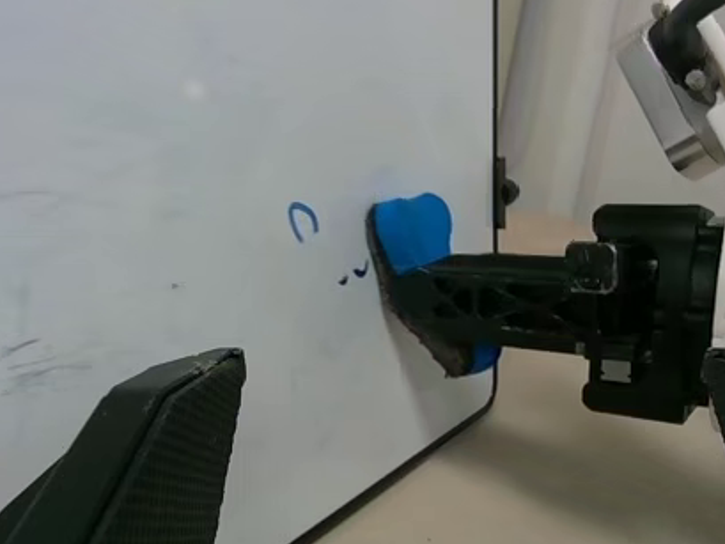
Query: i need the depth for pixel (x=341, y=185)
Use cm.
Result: 22.0 cm
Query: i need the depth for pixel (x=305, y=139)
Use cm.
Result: 20.7 cm
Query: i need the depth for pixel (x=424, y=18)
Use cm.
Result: 25.0 cm
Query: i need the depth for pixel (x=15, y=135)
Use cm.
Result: 14.0 cm
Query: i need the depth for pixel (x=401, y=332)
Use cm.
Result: 25.1 cm
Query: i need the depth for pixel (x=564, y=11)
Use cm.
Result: 87.1 cm
